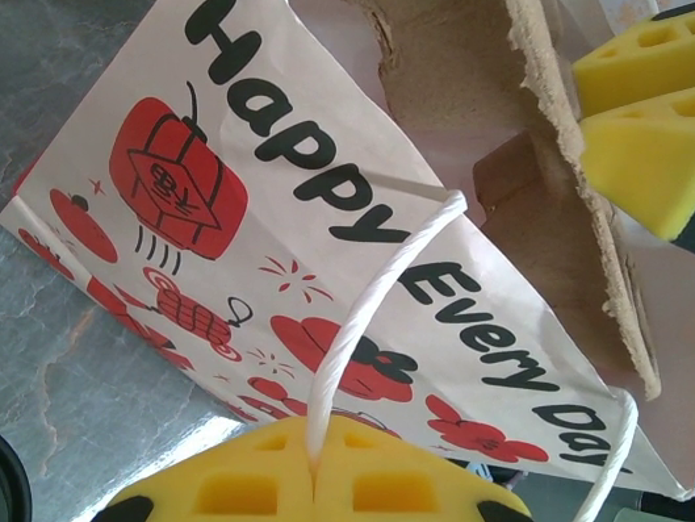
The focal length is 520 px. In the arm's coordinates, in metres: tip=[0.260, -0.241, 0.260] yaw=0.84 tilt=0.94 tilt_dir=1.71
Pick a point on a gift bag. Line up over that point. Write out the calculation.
Gift bag: pixel (226, 189)
Where the gripper would land: (19, 390)
Offset right in the image ≈ 0.000 m
Offset up in the image ≈ 0.056 m
Image right, in the arm's axes = (cos(yaw), sin(yaw)) = (cos(0.84), sin(0.84)) = (0.667, 0.745)
Image up, in the arm's axes = (-sin(yaw), cos(yaw)) = (-0.745, 0.667)
Move = offset right * image right + offset up * image up = 0.000 * (0.667, 0.745) + 0.056 * (-0.745, 0.667) = (-0.042, 0.037) m
New position = tip + move = (0.260, -0.241) + (-0.042, 0.037) = (0.218, -0.204) m
Length of the move = sqrt((-0.042)^2 + 0.037^2) = 0.056 m
Lined up before moving (within 0.02 m)? 0.056 >= 0.02, so no
